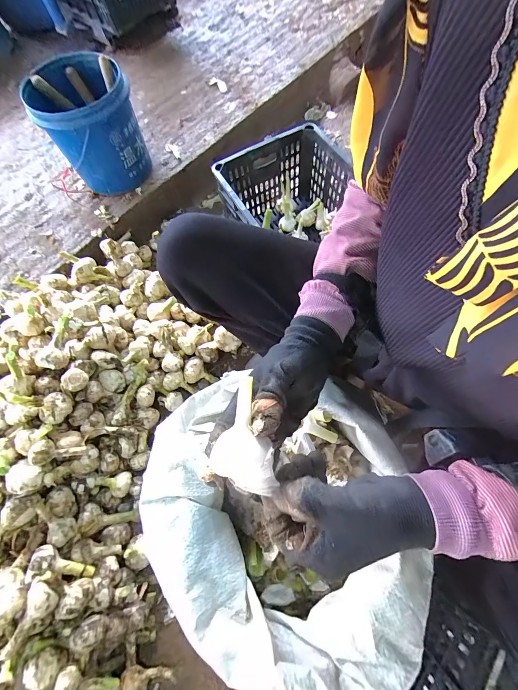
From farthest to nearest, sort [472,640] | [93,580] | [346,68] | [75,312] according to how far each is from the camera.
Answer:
1. [346,68]
2. [75,312]
3. [93,580]
4. [472,640]

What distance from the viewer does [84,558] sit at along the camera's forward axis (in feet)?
1.767

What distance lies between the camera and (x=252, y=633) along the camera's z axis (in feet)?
0.993

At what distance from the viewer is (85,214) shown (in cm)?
84.8

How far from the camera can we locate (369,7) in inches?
49.67

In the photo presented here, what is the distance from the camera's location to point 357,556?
0.734 feet

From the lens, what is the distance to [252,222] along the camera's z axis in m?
0.710

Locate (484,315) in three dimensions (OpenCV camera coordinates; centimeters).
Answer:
(13.9, -1.8, 18.1)

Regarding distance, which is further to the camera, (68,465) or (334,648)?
(68,465)

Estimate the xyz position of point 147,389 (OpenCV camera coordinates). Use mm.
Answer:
(-253, 102, 662)

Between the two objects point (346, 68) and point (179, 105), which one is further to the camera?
point (346, 68)

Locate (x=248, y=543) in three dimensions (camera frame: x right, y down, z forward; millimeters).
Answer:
(-14, 266, 392)

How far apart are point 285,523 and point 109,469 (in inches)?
19.82

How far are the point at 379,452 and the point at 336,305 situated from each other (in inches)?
8.05

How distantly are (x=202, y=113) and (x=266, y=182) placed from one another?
44.3 cm

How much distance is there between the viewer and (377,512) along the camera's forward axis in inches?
8.52

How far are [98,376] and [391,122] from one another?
0.657 metres

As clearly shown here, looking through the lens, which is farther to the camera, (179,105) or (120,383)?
(179,105)

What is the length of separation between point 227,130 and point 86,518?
45.82 inches

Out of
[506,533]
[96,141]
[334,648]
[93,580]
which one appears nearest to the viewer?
[506,533]

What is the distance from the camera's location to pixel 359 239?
323 millimetres

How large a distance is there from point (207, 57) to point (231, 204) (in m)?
0.880

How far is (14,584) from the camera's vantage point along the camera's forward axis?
1.497 ft
